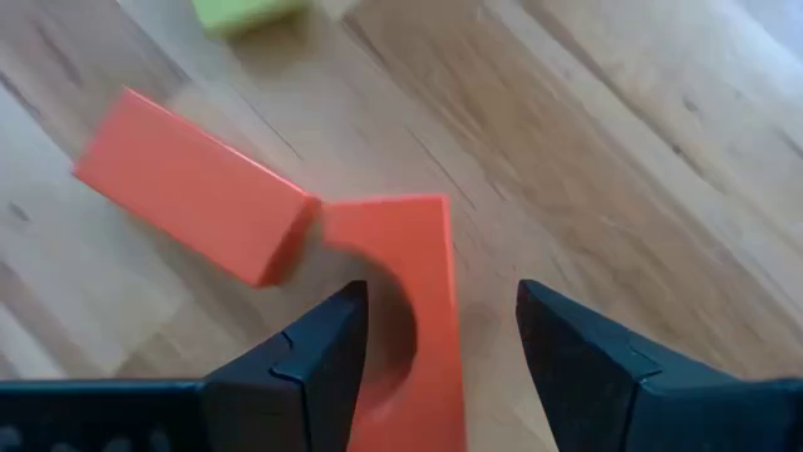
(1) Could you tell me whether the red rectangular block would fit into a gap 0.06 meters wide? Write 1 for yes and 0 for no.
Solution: 1
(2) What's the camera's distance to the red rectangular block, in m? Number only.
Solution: 0.108
